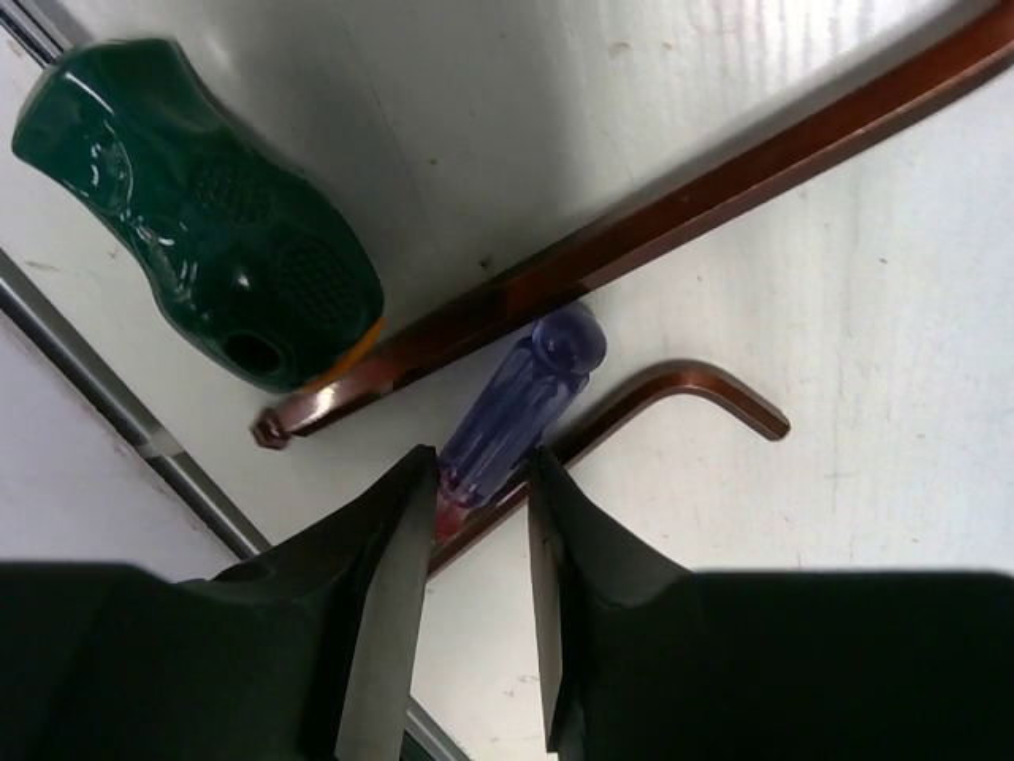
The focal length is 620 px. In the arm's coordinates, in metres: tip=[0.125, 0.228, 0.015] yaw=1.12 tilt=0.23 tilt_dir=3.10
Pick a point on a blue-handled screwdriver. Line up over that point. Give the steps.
Blue-handled screwdriver: at (531, 397)
Going straight down, the gripper lands at: (481, 459)
Error right in the image ≈ 0.011 m
Error up in the image ≈ 0.024 m
Image right, in the arm's axes = (cos(yaw), sin(yaw)) = (cos(1.12), sin(1.12)) = (0.436, 0.900)
Image up, in the arm's axes = (-sin(yaw), cos(yaw)) = (-0.900, 0.436)
Move = error right × image right + error up × image up = 0.011 × (0.436, 0.900) + 0.024 × (-0.900, 0.436) = (-0.017, 0.020) m
Goal = tip + move = (0.125, 0.228) + (-0.017, 0.020) = (0.108, 0.248) m
Length of the move = √((-0.017)² + 0.020²) = 0.026 m
Lined up to begin with (within 0.02 m)? 0.026 ≥ 0.02, so no
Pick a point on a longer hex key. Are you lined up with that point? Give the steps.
Longer hex key: at (713, 191)
Going straight down, the gripper lands at: (481, 459)
Error right in the image ≈ 0.041 m
Error up in the image ≈ 0.067 m
Image right, in the arm's axes = (cos(yaw), sin(yaw)) = (cos(1.12), sin(1.12)) = (0.436, 0.900)
Image up, in the arm's axes = (-sin(yaw), cos(yaw)) = (-0.900, 0.436)
Move = error right × image right + error up × image up = 0.041 × (0.436, 0.900) + 0.067 × (-0.900, 0.436) = (-0.042, 0.066) m
Goal = tip + move = (0.125, 0.228) + (-0.042, 0.066) = (0.083, 0.294) m
Length of the move = √((-0.042)² + 0.066²) = 0.078 m
Lined up (within 0.02 m)? 0.078 ≥ 0.02, so no
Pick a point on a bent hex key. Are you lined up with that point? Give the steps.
Bent hex key: at (697, 389)
Going straight down, the gripper lands at: (481, 459)
Error right in the image ≈ 0.047 m
Error up in the image ≈ 0.023 m
Image right, in the arm's axes = (cos(yaw), sin(yaw)) = (cos(1.12), sin(1.12)) = (0.436, 0.900)
Image up, in the arm's axes = (-sin(yaw), cos(yaw)) = (-0.900, 0.436)
Move = error right × image right + error up × image up = 0.047 × (0.436, 0.900) + 0.023 × (-0.900, 0.436) = (0.000, 0.052) m
Goal = tip + move = (0.125, 0.228) + (0.000, 0.052) = (0.125, 0.280) m
Length of the move = √(0.000² + 0.052²) = 0.052 m
Lined up (within 0.02 m)? 0.052 ≥ 0.02, so no
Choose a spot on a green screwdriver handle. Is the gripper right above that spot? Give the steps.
Green screwdriver handle: at (206, 206)
Going straight down, the gripper lands at: (481, 459)
Error right in the image ≈ -0.038 m
Error up in the image ≈ 0.069 m
Image right, in the arm's axes = (cos(yaw), sin(yaw)) = (cos(1.12), sin(1.12)) = (0.436, 0.900)
Image up, in the arm's axes = (-sin(yaw), cos(yaw)) = (-0.900, 0.436)
Move = error right × image right + error up × image up = -0.038 × (0.436, 0.900) + 0.069 × (-0.900, 0.436) = (-0.079, -0.004) m
Goal = tip + move = (0.125, 0.228) + (-0.079, -0.004) = (0.046, 0.224) m
Length of the move = √((-0.079)² + (-0.004)²) = 0.079 m
Lined up (within 0.02 m)? 0.079 ≥ 0.02, so no
